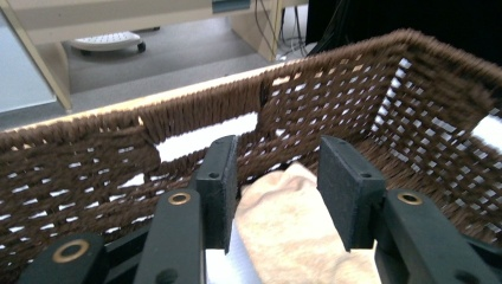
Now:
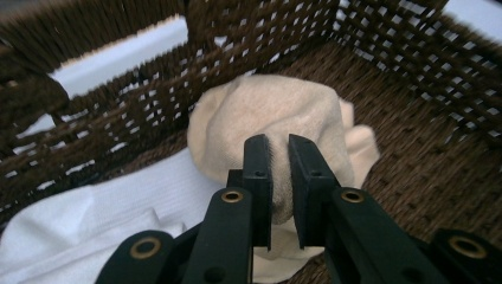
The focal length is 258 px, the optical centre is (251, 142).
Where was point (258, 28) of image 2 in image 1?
[311, 125]
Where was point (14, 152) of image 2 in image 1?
[110, 199]
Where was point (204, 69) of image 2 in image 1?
[263, 152]
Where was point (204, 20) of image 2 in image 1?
[272, 117]
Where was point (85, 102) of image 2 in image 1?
[170, 167]
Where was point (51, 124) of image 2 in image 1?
[142, 182]
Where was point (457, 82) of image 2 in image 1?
[491, 195]
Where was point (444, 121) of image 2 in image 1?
[481, 230]
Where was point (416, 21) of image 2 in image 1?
[447, 137]
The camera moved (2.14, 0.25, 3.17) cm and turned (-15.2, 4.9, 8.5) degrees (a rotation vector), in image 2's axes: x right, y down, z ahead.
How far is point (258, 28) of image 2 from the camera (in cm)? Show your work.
Same point in image 1: (311, 125)
Lens distortion: small
Without the rotation = (311, 125) rotated by (15.2, -4.9, -8.5) degrees = (282, 47)
Parallax in x = 282 - 258 = 24 px
Pixels from centre = 282 - 251 = 31 px
Depth = (focal length * move right - pixels from centre * move ahead) / parallax = (258 * 2.14 - 31 * 3.17) / 24 = (552.12 - 98.27) / 24 = 453.85 / 24 = 18.9 cm
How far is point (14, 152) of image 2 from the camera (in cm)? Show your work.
Same point in image 1: (110, 199)
Lens distortion: small
Without the rotation = (110, 199) rotated by (15.2, -4.9, -8.5) degrees = (91, 153)
Parallax in x = 91 - 14 = 77 px
Pixels from centre = 91 - 251 = -160 px
Depth = (focal length * move right - pixels from centre * move ahead) / parallax = (258 * 2.14 - (-160) * 3.17) / 77 = (552.12 - (-507.2)) / 77 = 1059.32 / 77 = 13.8 cm
